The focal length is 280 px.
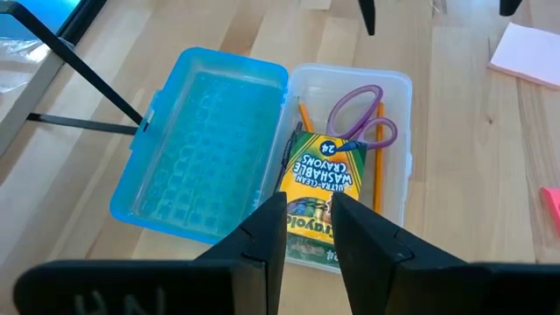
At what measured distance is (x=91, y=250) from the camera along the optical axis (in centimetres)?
30.2

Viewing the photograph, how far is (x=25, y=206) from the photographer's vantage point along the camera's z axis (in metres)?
0.336

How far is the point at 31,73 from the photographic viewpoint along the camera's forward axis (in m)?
0.214

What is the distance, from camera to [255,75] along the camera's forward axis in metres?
0.359

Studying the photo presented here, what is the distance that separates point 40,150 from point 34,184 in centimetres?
5.0

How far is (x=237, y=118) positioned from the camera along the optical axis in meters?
0.342

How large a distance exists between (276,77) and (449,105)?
8.06 inches

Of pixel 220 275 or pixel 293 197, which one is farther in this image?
pixel 293 197

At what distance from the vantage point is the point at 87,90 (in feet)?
1.332

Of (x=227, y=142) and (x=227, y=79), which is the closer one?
(x=227, y=142)

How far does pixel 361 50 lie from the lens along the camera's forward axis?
372mm

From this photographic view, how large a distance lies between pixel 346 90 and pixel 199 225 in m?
0.224

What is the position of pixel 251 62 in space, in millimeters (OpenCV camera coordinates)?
(-38, -121, 351)

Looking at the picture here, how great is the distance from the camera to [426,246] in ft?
0.211

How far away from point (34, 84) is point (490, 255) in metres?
0.406

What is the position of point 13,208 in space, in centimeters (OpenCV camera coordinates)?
(-32.2, 5.8, 33.6)

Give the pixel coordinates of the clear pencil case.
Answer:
(398,87)
